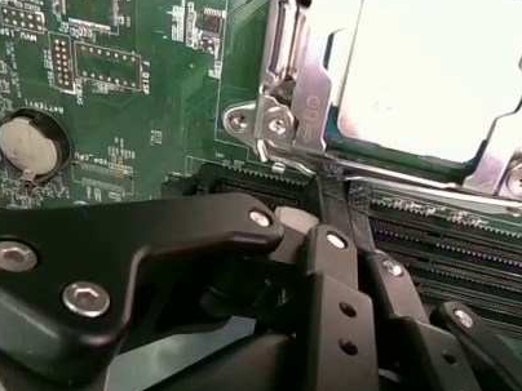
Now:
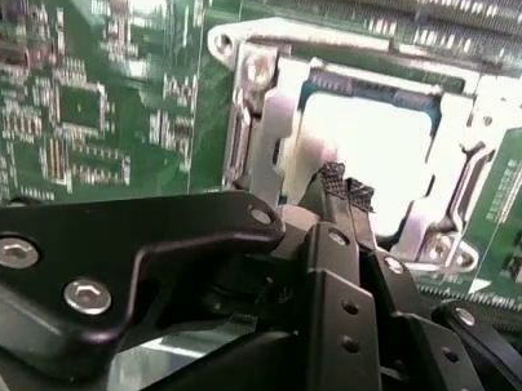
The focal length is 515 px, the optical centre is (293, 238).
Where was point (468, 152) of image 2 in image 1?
out of view
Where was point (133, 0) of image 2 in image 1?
out of view
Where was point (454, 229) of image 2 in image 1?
out of view
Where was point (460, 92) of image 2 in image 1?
out of view
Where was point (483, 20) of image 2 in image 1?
out of view
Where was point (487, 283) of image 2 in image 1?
out of view
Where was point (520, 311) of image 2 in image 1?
out of view
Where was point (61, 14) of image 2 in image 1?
out of view
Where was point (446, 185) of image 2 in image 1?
out of view
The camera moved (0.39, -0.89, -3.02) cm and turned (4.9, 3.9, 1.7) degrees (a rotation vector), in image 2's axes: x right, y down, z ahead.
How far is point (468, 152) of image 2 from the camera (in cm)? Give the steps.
Same point in image 1: out of view, so can't triangulate
Estimated depth ~ 15.8 cm
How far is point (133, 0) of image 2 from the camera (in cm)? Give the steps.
Same point in image 1: out of view, so can't triangulate
Estimated depth ~ 15.1 cm
